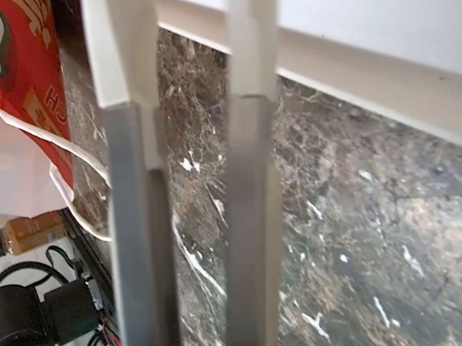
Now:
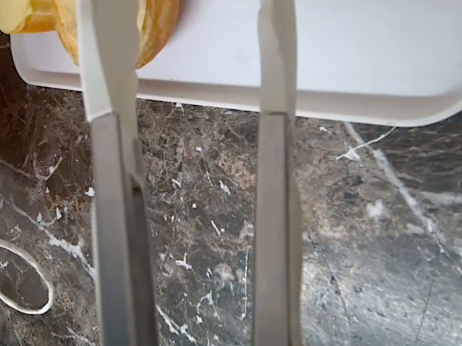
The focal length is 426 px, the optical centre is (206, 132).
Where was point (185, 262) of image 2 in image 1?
[318, 325]
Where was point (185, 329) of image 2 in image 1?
out of view
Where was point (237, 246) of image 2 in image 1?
out of view
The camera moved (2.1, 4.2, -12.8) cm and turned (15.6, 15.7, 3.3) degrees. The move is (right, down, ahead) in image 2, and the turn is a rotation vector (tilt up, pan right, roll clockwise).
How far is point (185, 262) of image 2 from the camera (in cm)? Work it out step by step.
Same point in image 1: (318, 325)
Lens distortion: small, but non-square pixels can throw off triangulation
Estimated depth ≈ 29.3 cm
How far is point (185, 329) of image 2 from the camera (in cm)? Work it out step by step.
Same point in image 1: out of view, so can't triangulate
Estimated depth ≈ 30.0 cm
